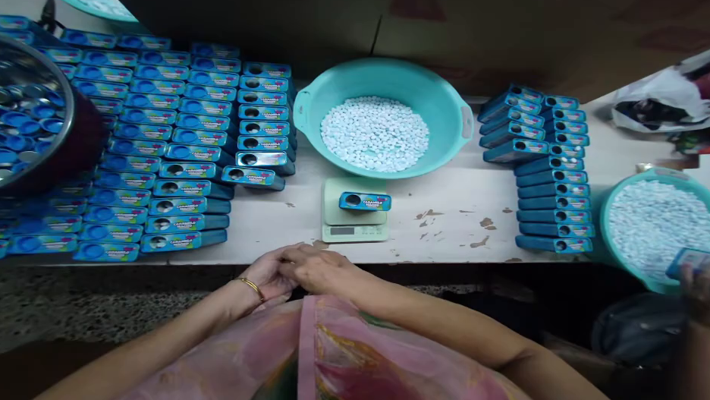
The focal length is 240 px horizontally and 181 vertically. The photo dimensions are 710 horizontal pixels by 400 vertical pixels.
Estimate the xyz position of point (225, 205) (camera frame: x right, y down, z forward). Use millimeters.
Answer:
(-248, 14, 475)

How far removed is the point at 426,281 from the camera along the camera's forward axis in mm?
1303

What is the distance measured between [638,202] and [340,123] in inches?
26.02

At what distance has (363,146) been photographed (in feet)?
1.716

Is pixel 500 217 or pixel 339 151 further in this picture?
pixel 500 217

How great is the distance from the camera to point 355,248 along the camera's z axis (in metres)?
0.522

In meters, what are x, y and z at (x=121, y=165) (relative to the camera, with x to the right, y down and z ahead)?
(-0.377, -0.077, 0.401)

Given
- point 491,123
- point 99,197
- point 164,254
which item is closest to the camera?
point 99,197

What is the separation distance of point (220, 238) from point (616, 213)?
2.570ft

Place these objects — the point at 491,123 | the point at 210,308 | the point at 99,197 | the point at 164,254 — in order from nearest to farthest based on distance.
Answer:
the point at 210,308 < the point at 99,197 < the point at 164,254 < the point at 491,123

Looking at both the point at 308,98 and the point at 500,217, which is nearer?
the point at 308,98

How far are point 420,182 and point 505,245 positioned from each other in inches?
10.93

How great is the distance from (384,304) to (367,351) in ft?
0.418

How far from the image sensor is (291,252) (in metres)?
0.323

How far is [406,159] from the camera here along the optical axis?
1.740 ft

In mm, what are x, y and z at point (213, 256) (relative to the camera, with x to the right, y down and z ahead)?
(-278, 147, 498)

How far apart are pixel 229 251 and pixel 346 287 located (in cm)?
31.9

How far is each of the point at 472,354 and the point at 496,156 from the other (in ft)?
1.632

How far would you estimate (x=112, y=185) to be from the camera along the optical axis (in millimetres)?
401

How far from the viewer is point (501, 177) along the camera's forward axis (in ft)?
1.852

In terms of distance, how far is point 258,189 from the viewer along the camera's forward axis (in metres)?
0.509

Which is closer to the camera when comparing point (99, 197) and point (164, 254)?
point (99, 197)

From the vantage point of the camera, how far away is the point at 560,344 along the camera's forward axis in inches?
24.78
